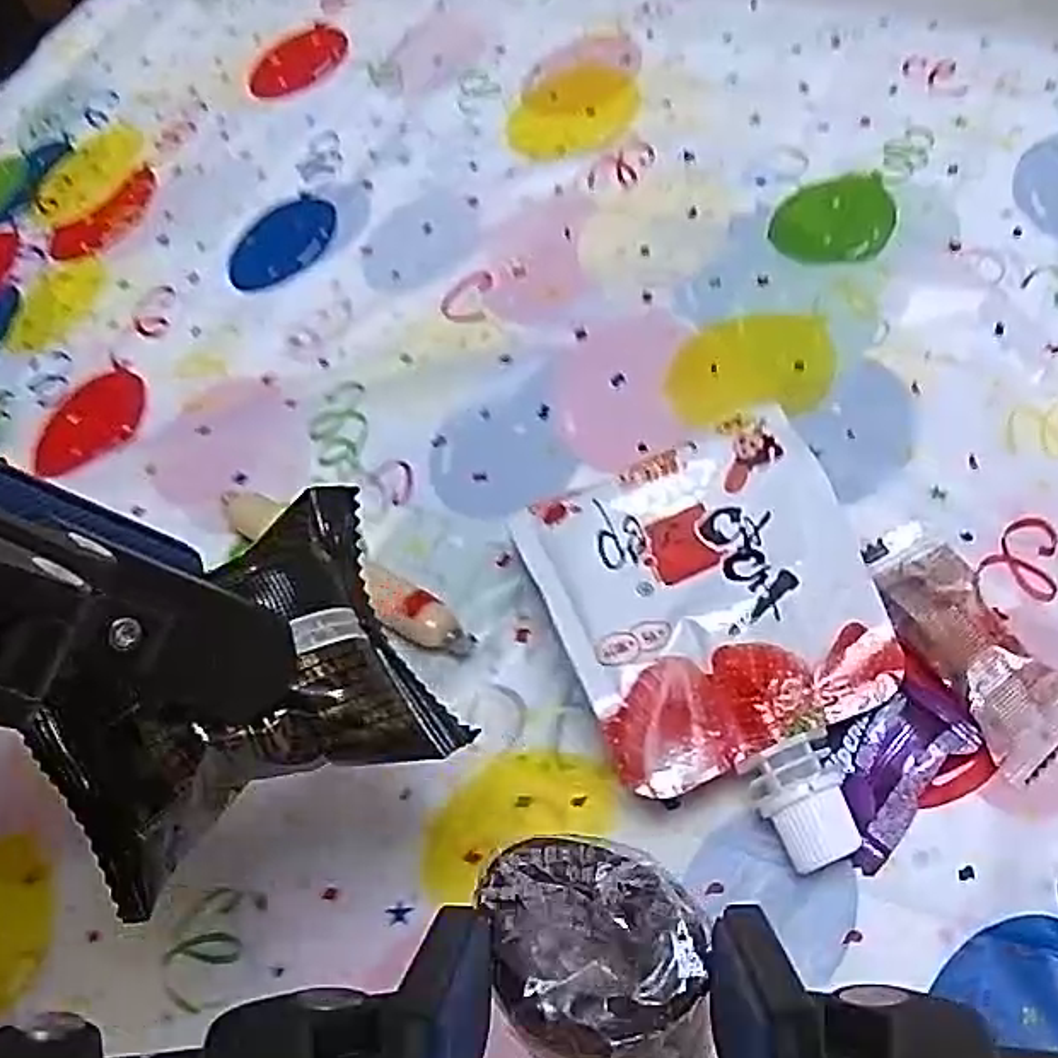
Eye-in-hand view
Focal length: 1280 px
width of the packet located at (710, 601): 6.8 cm.
